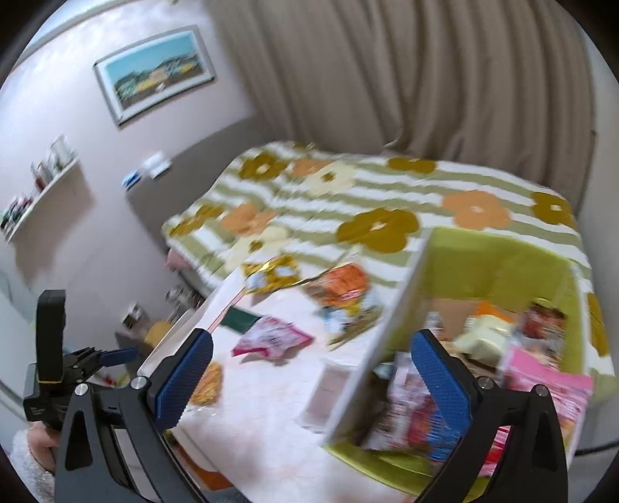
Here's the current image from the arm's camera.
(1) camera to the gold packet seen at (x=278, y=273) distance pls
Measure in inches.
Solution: Roughly 18.2 in
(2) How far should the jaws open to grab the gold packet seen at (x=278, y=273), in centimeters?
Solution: Roughly 6.0 cm
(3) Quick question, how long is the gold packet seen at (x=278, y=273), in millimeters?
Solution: Roughly 111 mm
